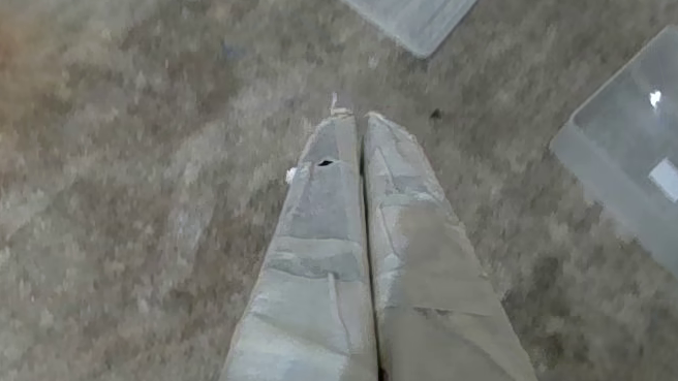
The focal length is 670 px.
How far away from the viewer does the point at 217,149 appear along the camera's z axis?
700mm

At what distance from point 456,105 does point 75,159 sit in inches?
16.41

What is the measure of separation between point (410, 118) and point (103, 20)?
357mm

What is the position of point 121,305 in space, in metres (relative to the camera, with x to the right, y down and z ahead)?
(-0.213, 0.112, 0.641)

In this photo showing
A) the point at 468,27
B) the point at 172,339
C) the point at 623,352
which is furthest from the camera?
the point at 468,27

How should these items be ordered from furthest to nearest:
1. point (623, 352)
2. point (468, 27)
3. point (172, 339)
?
point (468, 27)
point (623, 352)
point (172, 339)

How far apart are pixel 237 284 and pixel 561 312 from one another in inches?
13.24

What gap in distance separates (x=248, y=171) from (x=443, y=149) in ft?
0.704

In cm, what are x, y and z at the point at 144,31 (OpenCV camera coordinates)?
(-21.8, -17.7, 72.5)

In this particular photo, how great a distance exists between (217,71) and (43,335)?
0.324m

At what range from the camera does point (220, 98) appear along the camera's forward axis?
717mm

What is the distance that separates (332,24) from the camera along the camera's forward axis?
764 mm

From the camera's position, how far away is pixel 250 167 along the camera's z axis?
0.700m

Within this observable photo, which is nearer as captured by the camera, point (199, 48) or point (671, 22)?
point (199, 48)

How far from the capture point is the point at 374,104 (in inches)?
28.59

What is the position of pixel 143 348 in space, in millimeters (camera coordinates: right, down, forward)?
(-189, 152, 633)

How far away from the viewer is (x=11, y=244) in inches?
25.18

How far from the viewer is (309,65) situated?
0.744 meters

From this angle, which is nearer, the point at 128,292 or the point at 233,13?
the point at 128,292

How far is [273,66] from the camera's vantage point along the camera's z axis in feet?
2.420

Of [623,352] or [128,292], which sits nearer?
[128,292]

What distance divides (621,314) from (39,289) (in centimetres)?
59.2

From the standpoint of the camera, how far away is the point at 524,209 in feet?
2.416
